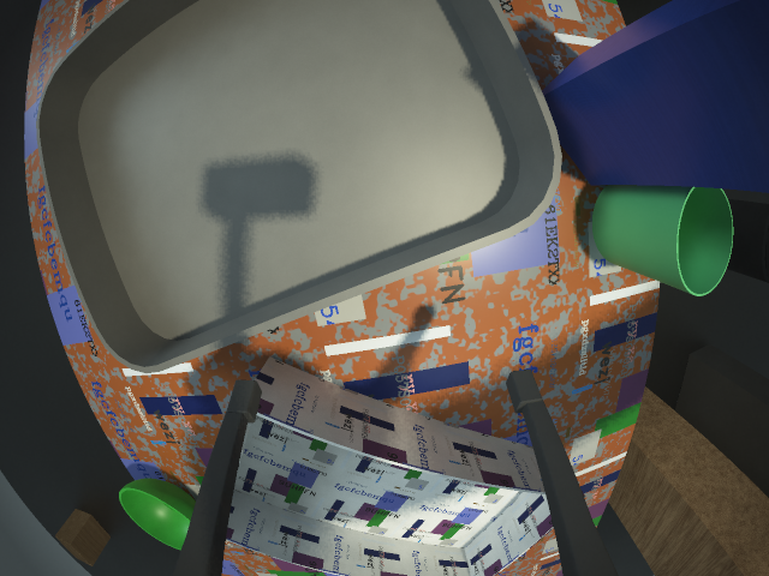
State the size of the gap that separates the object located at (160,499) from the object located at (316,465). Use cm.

3.7

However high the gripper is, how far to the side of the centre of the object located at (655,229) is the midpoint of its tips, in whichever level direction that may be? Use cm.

18.3

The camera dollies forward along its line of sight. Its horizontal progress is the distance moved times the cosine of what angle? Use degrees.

75

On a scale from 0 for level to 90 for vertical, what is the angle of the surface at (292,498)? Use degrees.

0

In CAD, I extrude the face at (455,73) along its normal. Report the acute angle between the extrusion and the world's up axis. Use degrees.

0

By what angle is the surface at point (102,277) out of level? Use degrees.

90

